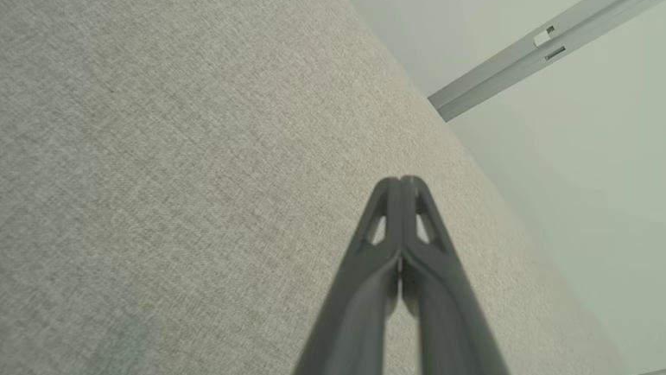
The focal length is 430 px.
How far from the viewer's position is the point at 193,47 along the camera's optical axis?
217 millimetres

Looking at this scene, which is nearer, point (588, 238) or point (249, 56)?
point (249, 56)

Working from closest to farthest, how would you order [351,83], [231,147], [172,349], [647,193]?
[172,349], [231,147], [351,83], [647,193]

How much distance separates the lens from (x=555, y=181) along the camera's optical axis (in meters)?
0.812

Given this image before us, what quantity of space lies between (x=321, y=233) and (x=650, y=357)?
3.961 feet

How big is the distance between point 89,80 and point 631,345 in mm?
1269

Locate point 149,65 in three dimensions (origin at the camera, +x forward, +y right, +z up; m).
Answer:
(0.195, -0.081, 0.055)

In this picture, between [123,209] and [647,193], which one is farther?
[647,193]

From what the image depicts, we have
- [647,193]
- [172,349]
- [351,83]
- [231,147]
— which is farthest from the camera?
[647,193]

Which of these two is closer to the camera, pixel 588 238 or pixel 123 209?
pixel 123 209

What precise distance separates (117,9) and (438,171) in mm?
263

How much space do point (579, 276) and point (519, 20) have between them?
2.017 ft

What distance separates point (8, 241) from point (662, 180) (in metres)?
0.961

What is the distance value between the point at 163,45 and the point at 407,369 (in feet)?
0.683

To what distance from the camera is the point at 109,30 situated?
188 millimetres

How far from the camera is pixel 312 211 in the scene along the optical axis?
228mm

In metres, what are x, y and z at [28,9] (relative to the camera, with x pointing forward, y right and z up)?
(0.167, -0.116, 0.068)

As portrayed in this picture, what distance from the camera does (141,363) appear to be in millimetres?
150

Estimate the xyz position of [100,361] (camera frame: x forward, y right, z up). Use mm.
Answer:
(143, -73, -55)

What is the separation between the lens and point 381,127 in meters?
0.322

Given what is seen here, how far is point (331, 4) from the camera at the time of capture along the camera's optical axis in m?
0.364

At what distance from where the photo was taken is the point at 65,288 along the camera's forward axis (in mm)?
143

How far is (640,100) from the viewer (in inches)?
26.69
